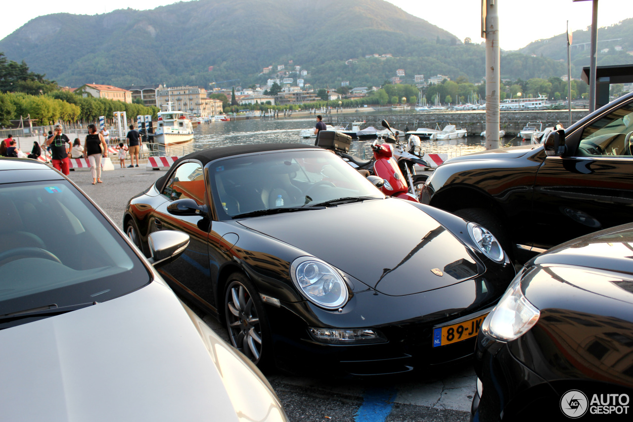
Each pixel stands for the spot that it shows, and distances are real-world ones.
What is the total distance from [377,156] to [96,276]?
5.05 m

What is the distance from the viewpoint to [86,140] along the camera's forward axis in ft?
46.4

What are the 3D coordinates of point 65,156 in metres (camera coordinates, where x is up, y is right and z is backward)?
(1.61, -7.37, -13.90)

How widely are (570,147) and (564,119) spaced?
62.9 m

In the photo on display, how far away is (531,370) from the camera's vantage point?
1418mm

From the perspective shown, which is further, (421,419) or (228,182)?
(228,182)

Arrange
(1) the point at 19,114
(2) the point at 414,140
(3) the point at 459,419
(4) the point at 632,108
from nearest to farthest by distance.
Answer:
(3) the point at 459,419 → (4) the point at 632,108 → (2) the point at 414,140 → (1) the point at 19,114

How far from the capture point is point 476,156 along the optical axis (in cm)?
468

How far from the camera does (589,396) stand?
4.03ft

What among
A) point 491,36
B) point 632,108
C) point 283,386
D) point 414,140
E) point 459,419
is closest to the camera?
point 459,419

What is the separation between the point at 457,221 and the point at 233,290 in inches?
66.0

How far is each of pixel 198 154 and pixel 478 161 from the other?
8.56 ft

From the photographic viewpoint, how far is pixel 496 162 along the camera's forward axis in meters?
4.27

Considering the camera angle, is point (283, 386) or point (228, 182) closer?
point (283, 386)

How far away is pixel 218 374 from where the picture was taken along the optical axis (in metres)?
1.46

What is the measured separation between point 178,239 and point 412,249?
142 centimetres

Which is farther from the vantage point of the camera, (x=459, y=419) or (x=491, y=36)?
(x=491, y=36)

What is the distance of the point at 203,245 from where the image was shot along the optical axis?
3.43 metres

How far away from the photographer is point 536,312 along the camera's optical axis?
1499 mm

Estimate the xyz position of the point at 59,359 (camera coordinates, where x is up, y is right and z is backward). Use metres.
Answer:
(-0.44, -0.76, -1.41)

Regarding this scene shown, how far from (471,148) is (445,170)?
148 feet

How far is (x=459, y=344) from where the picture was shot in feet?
8.39

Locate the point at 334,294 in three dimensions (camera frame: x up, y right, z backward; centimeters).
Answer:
(-45, 10, -258)
